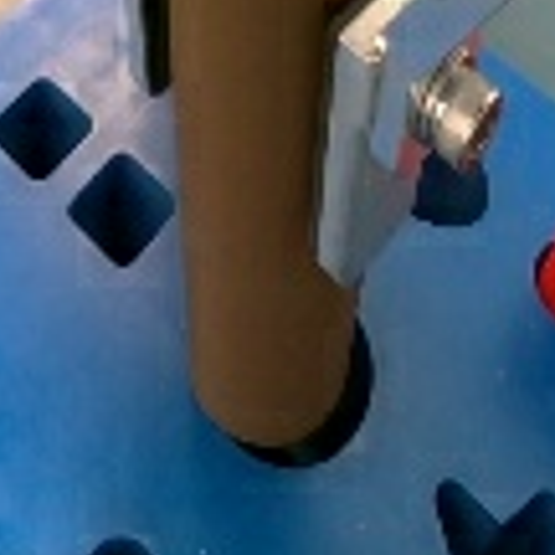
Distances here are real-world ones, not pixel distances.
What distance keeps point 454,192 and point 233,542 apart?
115 millimetres

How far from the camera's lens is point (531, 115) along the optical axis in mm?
248

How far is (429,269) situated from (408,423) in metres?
0.036

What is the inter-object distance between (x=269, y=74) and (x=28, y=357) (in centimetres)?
10.4

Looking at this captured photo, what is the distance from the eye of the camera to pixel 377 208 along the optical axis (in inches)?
5.23

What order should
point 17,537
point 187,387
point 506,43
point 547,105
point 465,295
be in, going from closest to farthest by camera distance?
point 17,537, point 187,387, point 465,295, point 547,105, point 506,43

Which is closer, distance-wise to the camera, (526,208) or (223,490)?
(223,490)

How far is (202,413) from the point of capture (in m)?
0.194

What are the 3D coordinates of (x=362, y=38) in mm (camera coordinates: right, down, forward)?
(11, -24, 109)

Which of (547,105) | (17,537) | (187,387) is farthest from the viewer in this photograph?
(547,105)

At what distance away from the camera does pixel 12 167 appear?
0.220m

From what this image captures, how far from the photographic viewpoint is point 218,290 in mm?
157

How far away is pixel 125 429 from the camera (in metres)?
0.191

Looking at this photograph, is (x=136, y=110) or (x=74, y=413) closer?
(x=74, y=413)

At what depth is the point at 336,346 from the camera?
174 mm

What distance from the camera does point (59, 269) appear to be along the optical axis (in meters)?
0.207

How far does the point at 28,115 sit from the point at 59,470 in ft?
0.297

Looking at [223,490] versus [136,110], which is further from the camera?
[136,110]

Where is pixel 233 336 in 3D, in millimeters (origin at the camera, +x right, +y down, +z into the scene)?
(-9, 9, 164)

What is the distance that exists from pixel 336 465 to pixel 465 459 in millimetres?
32

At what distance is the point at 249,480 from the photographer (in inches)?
7.43

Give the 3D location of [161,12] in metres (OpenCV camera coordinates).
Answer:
(-0.021, -0.036, 0.146)

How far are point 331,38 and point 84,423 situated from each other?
106 mm
